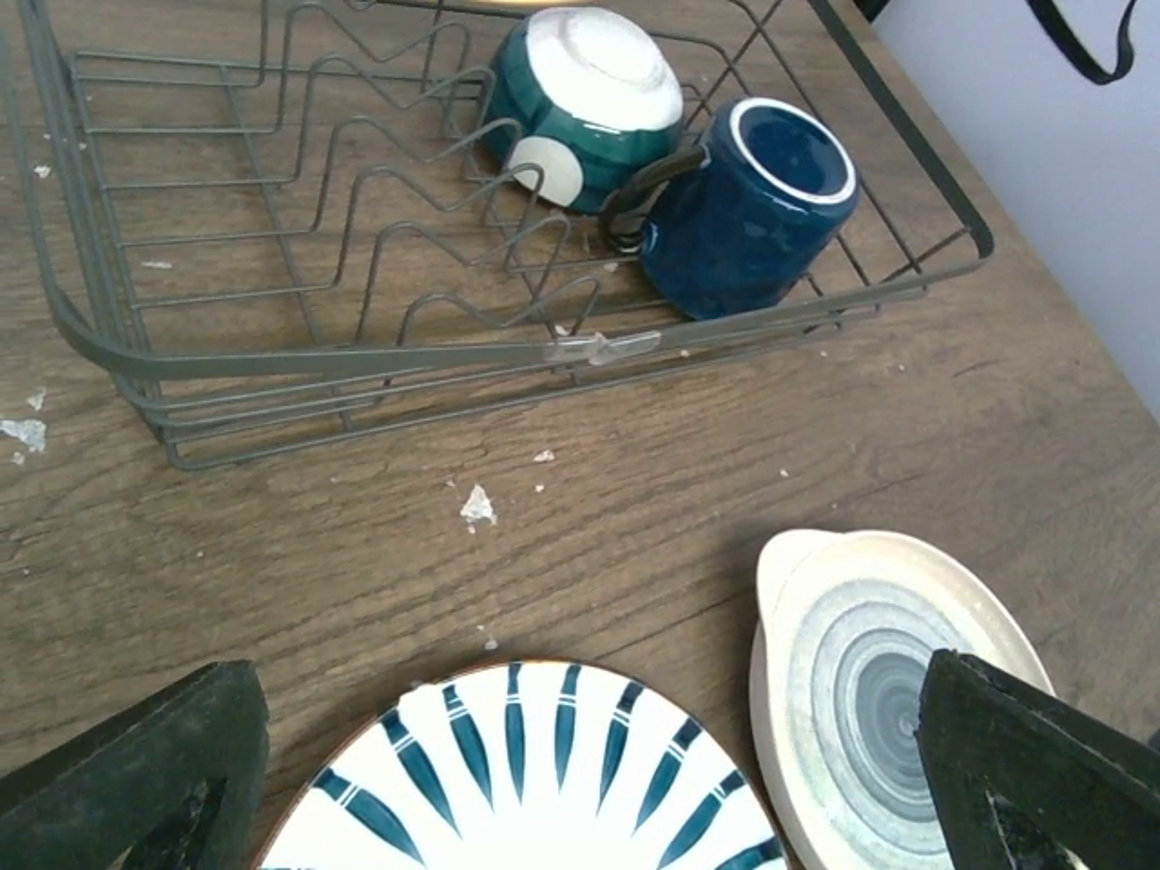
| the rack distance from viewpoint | 326 millimetres. |
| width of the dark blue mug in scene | 114 millimetres. |
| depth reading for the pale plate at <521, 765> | 256 millimetres. |
